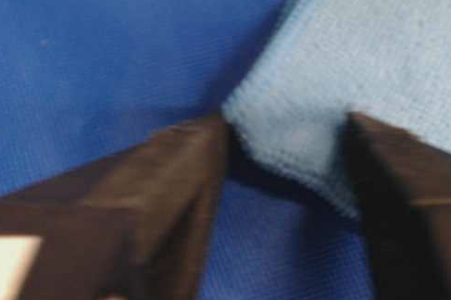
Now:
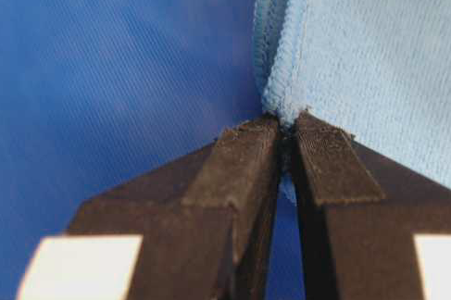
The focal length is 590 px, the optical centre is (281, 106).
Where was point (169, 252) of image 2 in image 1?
on the gripper
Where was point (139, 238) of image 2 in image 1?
on the gripper
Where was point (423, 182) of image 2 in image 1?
on the gripper
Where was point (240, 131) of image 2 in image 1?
on the gripper
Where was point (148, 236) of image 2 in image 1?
on the gripper
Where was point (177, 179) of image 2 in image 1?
on the gripper
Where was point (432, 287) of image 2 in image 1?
on the gripper
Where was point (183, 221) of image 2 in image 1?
on the gripper
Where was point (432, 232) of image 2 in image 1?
on the gripper
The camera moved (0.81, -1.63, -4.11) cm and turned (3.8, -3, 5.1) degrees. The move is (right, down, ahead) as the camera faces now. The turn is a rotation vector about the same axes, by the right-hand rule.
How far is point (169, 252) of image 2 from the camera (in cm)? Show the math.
In image 1: it moves with the camera, so can't triangulate
Estimated depth ≈ 7.8 cm
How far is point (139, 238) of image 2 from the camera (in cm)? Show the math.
In image 1: it moves with the camera, so can't triangulate
Estimated depth ≈ 8.1 cm
